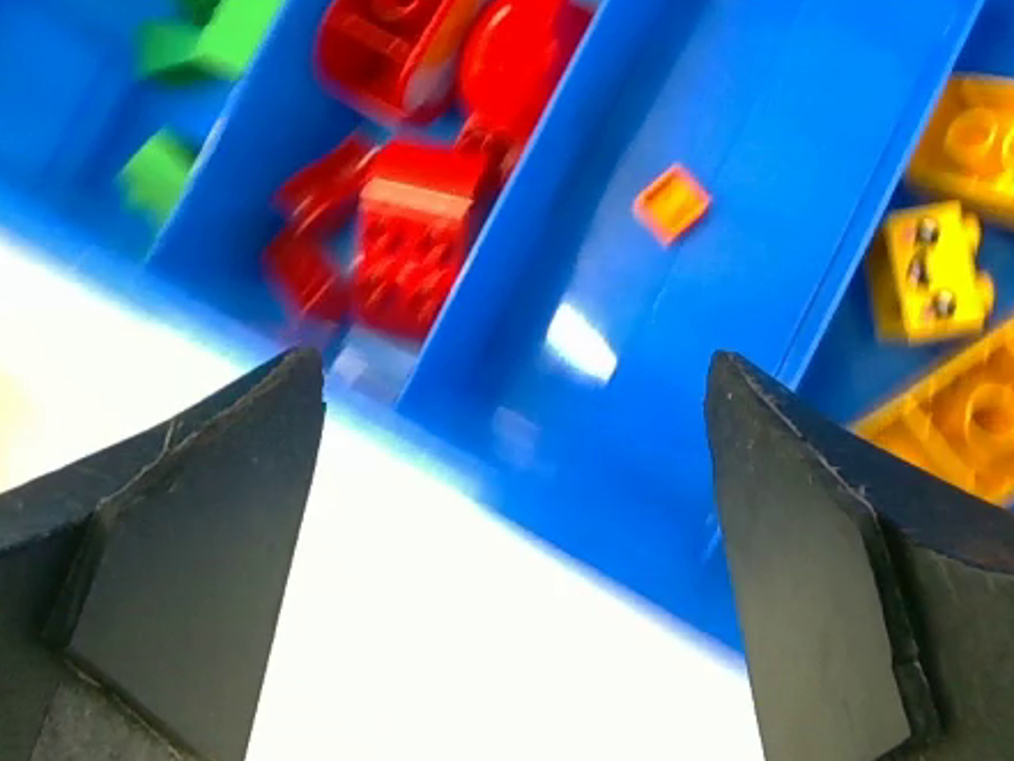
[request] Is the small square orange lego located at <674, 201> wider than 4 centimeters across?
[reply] No
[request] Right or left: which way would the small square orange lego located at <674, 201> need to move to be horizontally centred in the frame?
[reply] Left
